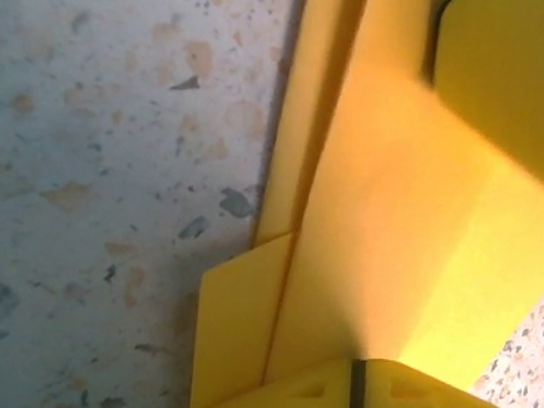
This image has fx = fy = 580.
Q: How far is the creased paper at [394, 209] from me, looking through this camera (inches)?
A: 3.4 in
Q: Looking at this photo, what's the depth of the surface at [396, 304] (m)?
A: 0.093 m
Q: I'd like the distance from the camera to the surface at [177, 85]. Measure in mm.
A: 64 mm
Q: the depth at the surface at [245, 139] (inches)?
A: 2.8 in
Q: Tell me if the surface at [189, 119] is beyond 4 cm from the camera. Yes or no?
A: yes
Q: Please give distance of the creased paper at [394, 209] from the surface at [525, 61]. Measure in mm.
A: 30 mm
